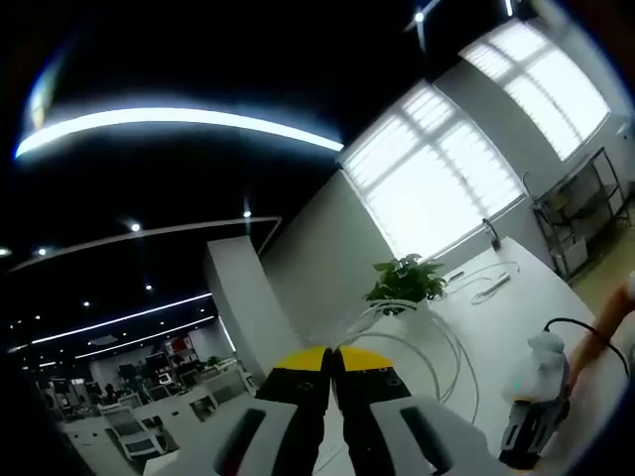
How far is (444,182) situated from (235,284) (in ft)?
9.440

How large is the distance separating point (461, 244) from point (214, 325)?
5162mm

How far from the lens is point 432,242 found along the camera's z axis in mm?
2261

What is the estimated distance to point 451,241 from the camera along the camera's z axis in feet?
6.915

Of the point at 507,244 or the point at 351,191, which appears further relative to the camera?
the point at 351,191

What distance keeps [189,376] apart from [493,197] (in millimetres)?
5284

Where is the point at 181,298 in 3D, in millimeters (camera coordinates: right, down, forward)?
(-3269, 1071, 3751)

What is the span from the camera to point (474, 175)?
1.797 metres

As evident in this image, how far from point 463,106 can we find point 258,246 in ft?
13.072

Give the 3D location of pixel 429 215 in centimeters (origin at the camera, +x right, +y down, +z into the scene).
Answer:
(117.4, -40.8, 223.2)

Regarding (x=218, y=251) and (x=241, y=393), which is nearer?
(x=241, y=393)

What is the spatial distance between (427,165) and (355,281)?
179.3cm

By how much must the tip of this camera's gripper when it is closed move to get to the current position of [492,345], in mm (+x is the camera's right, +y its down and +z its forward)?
(418, 189, 245)

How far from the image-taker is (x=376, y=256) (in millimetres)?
2649

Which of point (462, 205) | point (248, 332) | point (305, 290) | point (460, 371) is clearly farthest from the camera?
point (305, 290)

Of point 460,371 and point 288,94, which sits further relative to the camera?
point 288,94

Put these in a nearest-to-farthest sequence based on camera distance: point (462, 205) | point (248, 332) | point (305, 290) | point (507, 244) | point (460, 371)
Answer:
point (460, 371) → point (507, 244) → point (462, 205) → point (248, 332) → point (305, 290)

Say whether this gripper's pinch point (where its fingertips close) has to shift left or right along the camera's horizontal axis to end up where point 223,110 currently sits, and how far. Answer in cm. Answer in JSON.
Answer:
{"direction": "left", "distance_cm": 78.1}

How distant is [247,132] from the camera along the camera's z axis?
1.815 metres

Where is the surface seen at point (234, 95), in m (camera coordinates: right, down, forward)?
(-0.820, -1.357, 1.331)

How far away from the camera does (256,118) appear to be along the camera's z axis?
4.583 ft

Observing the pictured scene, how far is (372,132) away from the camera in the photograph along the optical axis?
243.9cm

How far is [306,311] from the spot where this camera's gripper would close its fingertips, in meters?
3.639

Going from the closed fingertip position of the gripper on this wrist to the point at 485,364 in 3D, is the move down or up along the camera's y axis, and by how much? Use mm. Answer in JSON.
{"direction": "down", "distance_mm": 209}

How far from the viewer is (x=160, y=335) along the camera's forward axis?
3.866 m

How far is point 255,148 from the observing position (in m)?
2.047

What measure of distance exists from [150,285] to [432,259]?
459.3cm
